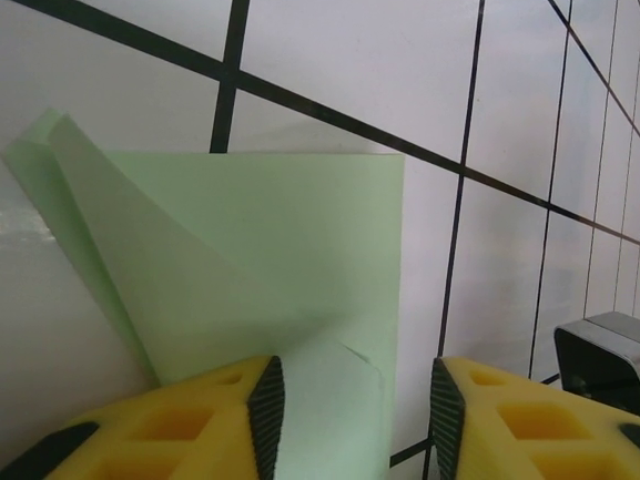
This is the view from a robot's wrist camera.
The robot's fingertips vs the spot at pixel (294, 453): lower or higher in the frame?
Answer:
In the frame, the robot's fingertips appear higher than the spot at pixel (294, 453).
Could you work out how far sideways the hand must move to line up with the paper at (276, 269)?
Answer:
It comes to 19 mm to the left.
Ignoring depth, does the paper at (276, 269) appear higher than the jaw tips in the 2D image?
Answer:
Yes.
